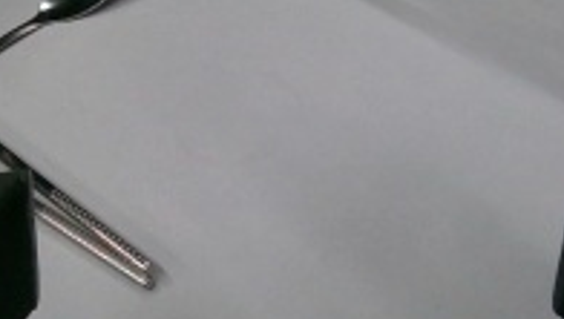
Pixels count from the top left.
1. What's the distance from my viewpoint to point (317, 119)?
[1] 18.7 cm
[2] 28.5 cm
1
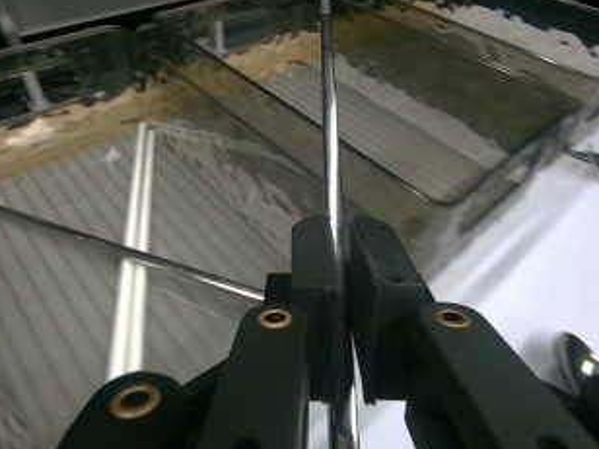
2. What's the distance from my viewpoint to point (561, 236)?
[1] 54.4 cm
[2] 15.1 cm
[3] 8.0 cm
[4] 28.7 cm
4
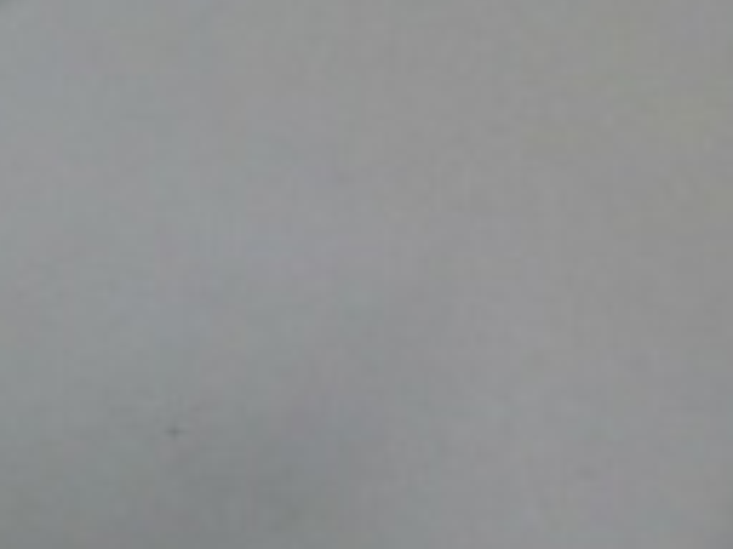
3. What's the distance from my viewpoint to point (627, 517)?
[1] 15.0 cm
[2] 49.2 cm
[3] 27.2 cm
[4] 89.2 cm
1
